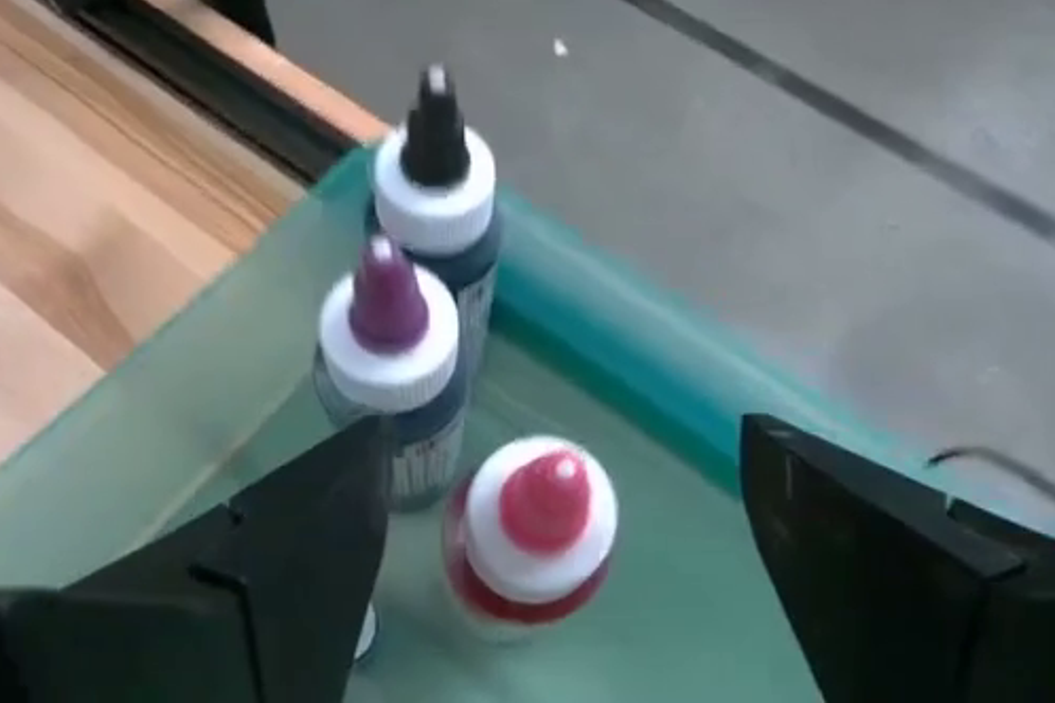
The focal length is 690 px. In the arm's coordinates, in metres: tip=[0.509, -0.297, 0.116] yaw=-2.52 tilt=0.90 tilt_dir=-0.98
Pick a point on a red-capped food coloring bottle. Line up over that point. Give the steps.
Red-capped food coloring bottle: at (528, 532)
Spot straight below the gripper: (576, 442)
Error right in the picture ≈ -0.007 m
Error up in the picture ≈ -0.011 m
Picture right, in the arm's axes = (cos(yaw), sin(yaw)) = (cos(-2.52), sin(-2.52)) = (-0.813, -0.582)
Picture up, in the arm's axes = (-sin(yaw), cos(yaw)) = (0.582, -0.813)
Move = error right × picture right + error up × picture up = -0.007 × (-0.813, -0.582) + (-0.011) × (0.582, -0.813) = (-0.001, 0.013) m
Target = tip + move = (0.509, -0.297) + (-0.001, 0.013) = (0.508, -0.284) m
Length of the move = √((-0.001)² + 0.013²) = 0.013 m
Lined up to begin with (within 0.02 m)? 0.013 < 0.02, so yes
